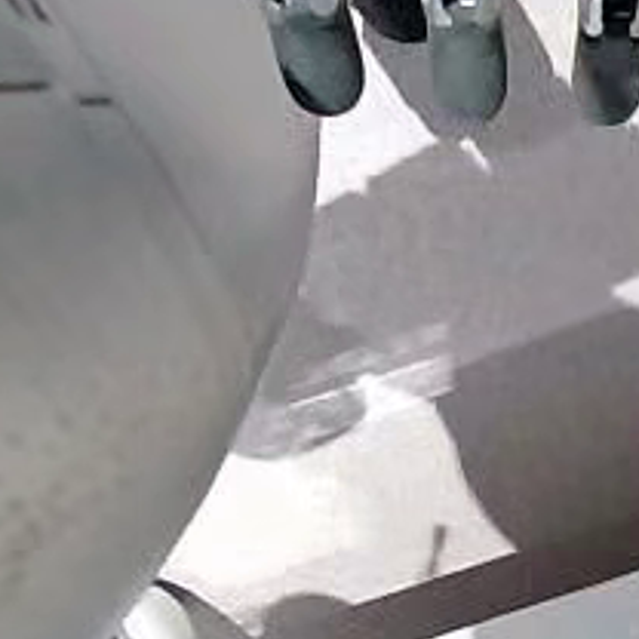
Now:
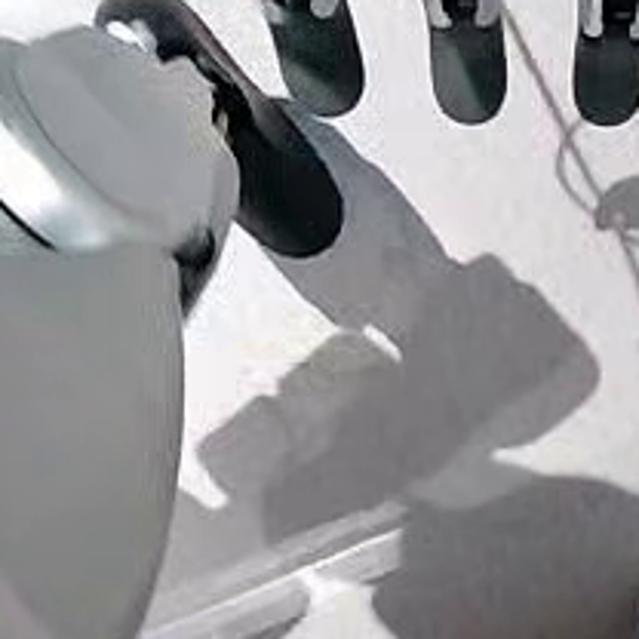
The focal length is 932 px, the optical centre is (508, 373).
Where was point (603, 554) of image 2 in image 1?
out of view
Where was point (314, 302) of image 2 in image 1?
[425, 93]
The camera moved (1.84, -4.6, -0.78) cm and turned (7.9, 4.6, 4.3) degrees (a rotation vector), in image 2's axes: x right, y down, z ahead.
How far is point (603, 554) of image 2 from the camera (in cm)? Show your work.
Same point in image 1: out of view, so can't triangulate
Depth by eye ≈ 77.6 cm
